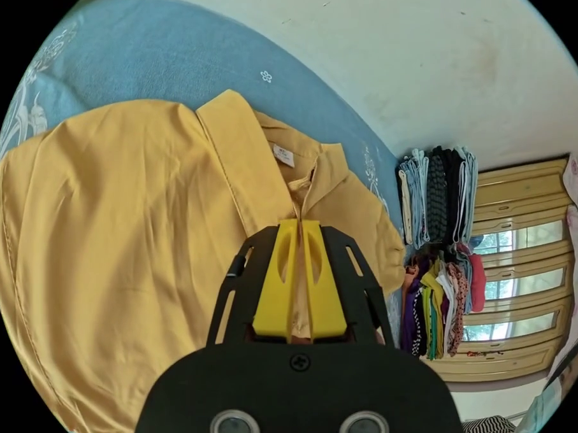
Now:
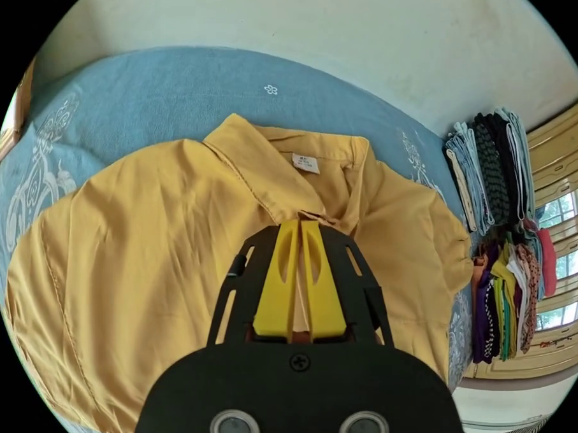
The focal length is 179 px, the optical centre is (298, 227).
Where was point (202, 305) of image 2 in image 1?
[171, 281]
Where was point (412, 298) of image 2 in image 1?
hidden
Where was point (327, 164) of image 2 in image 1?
[301, 161]
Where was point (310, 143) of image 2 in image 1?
[290, 138]
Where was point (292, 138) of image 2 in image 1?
[276, 129]
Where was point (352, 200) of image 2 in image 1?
[316, 198]
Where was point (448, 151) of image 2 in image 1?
[401, 172]
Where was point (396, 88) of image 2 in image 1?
[372, 106]
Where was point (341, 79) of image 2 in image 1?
[328, 84]
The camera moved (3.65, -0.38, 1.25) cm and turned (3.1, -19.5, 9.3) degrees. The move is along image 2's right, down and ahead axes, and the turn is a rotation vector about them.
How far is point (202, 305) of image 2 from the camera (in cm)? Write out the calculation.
Same point in image 1: (171, 281)
Lens distortion: too large to triangulate
Estimated depth: about 14.5 cm
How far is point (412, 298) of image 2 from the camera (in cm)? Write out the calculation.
Same point in image 1: hidden, so can't triangulate
Estimated depth: about 26.6 cm
